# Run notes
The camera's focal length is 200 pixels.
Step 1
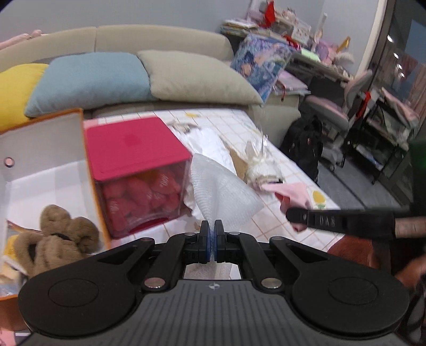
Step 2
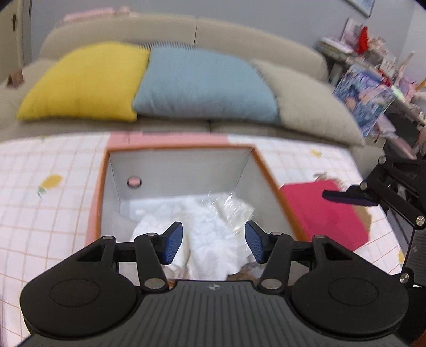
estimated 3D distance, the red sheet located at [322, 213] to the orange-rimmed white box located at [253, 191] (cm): 11.5
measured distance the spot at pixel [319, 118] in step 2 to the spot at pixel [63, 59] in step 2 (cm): 93.2
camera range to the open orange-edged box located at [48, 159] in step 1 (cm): 28.4
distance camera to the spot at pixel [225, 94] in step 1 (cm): 67.1
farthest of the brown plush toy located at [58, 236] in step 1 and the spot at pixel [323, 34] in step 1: spot at pixel [323, 34] in step 1
